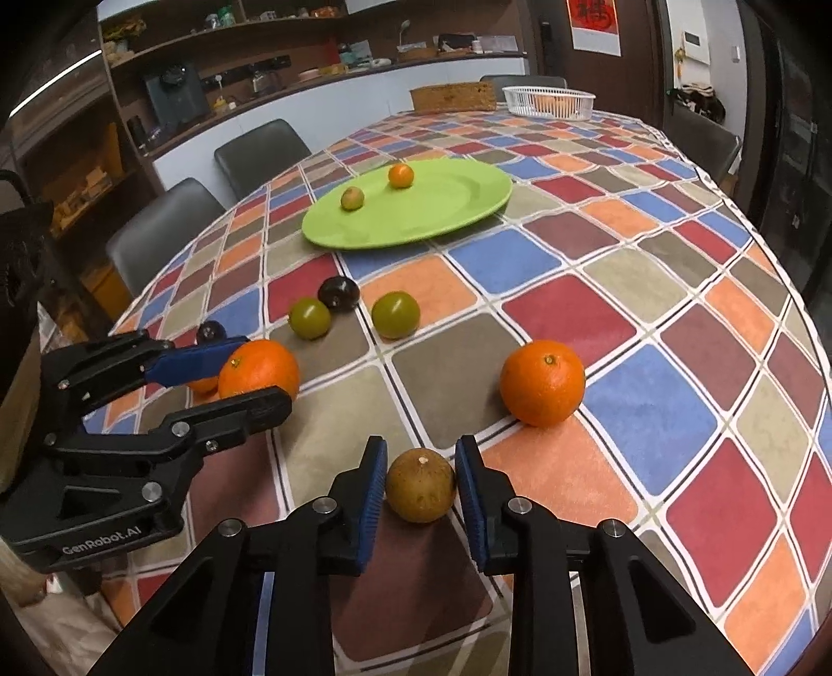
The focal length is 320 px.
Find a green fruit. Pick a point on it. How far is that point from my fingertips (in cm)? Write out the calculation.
Where the fingertips would meet: pixel (423, 447), depth ~ 12.9 cm
Green fruit: pixel (397, 313), depth ~ 18.1 cm
Ahead = object depth - fingertip depth = 18.1 - 12.9 = 5.2 cm
Right of the fingertips ~ -1.5 cm
Down from the fingertips ~ -6.2 cm
Straight-line distance = sqrt(ahead**2 + right**2 + down**2) = sqrt(5.2**2 + (-1.5)**2 + (-6.2)**2) = 8.2 cm
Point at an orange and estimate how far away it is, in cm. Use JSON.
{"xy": [541, 378], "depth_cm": 12.6}
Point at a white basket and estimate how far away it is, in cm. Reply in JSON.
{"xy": [527, 102], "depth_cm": 59.5}
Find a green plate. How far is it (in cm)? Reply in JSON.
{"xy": [449, 195], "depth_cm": 30.9}
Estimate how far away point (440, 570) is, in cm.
11.2
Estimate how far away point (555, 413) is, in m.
0.13
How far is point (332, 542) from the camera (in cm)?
6.9
